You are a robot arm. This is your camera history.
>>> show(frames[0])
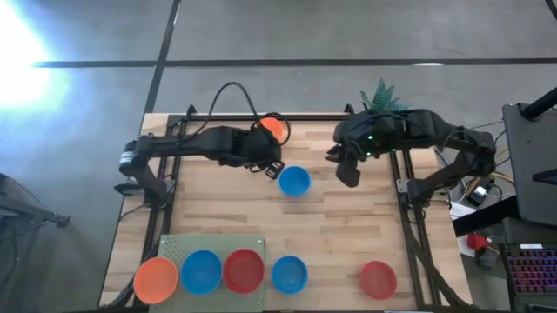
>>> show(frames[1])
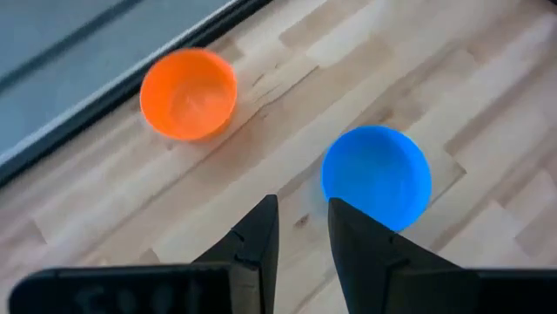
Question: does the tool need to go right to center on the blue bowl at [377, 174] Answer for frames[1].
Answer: Yes

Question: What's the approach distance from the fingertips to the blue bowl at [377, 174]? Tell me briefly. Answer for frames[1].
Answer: Approx. 23.0 centimeters.

